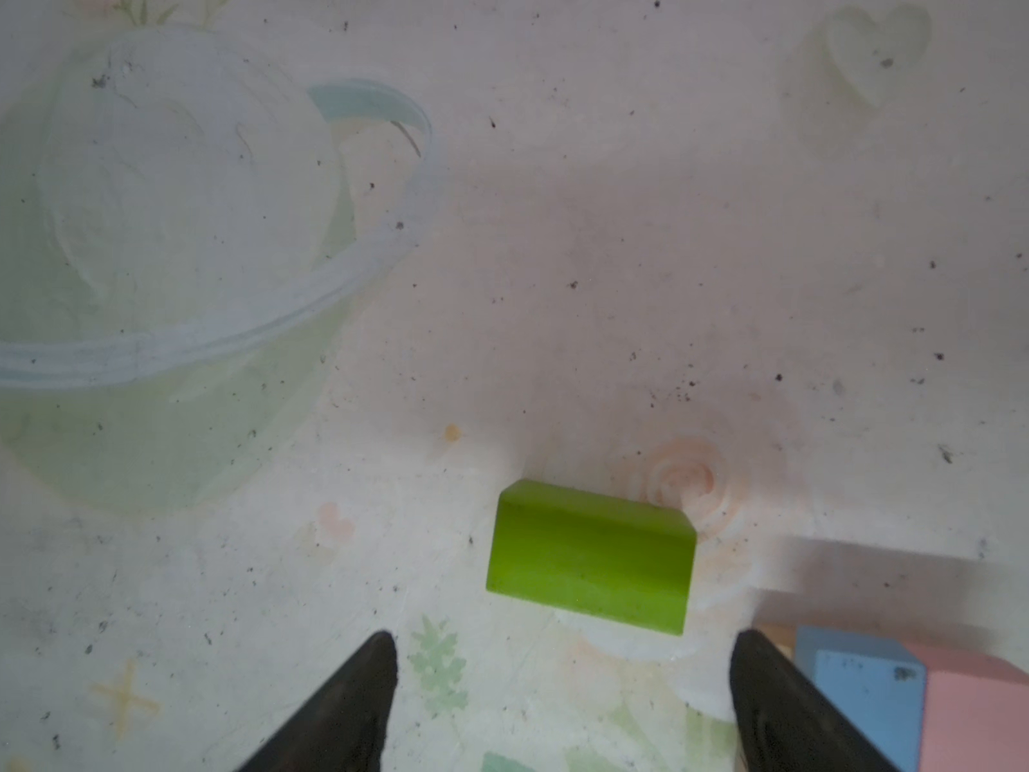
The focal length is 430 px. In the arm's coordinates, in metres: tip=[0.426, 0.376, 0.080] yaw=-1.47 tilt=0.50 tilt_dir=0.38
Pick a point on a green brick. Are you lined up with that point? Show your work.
Green brick: at (591, 554)
Going straight down, the gripper lands at: (577, 590)
Gap right in the picture ~ 0.005 m
Gap up in the picture ~ 0.010 m
Picture right, in the arm's axes = (cos(yaw), sin(yaw)) = (cos(-1.47), sin(-1.47)) = (0.101, -0.995)
Picture up, in the arm's axes = (-sin(yaw), cos(yaw)) = (0.995, 0.101)
Move = gap right * picture right + gap up * picture up = 0.005 * (0.101, -0.995) + 0.010 * (0.995, 0.101) = (0.010, -0.004) m
New position = tip + move = (0.426, 0.376) + (0.010, -0.004) = (0.436, 0.372) m
Distance to move = sqrt(0.010**2 + (-0.004)**2) = 0.011 m
Lined up (within 0.02 m)? 0.011 < 0.02, so yes
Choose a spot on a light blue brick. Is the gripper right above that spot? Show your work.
Light blue brick: at (861, 696)
Going straight down, the gripper lands at: (577, 590)
Gap right in the picture ~ 0.080 m
Gap up in the picture ~ -0.024 m
Picture right, in the arm's axes = (cos(yaw), sin(yaw)) = (cos(-1.47), sin(-1.47)) = (0.101, -0.995)
Picture up, in the arm's axes = (-sin(yaw), cos(yaw)) = (0.995, 0.101)
Move = gap right * picture right + gap up * picture up = 0.080 * (0.101, -0.995) + (-0.024) * (0.995, 0.101) = (-0.016, -0.082) m
New position = tip + move = (0.426, 0.376) + (-0.016, -0.082) = (0.410, 0.294) m
Distance to move = sqrt((-0.016)**2 + (-0.082)**2) = 0.084 m
Lined up (within 0.02 m)? 0.084 >= 0.02, so no
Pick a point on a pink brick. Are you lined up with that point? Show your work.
Pink brick: at (983, 709)
Going straight down, the gripper lands at: (577, 590)
Gap right in the picture ~ 0.111 m
Gap up in the picture ~ -0.025 m
Picture right, in the arm's axes = (cos(yaw), sin(yaw)) = (cos(-1.47), sin(-1.47)) = (0.101, -0.995)
Picture up, in the arm's axes = (-sin(yaw), cos(yaw)) = (0.995, 0.101)
Move = gap right * picture right + gap up * picture up = 0.111 * (0.101, -0.995) + (-0.025) * (0.995, 0.101) = (-0.014, -0.113) m
New position = tip + move = (0.426, 0.376) + (-0.014, -0.113) = (0.412, 0.263) m
Distance to move = sqrt((-0.014)**2 + (-0.113)**2) = 0.114 m
Lined up (within 0.02 m)? 0.114 >= 0.02, so no
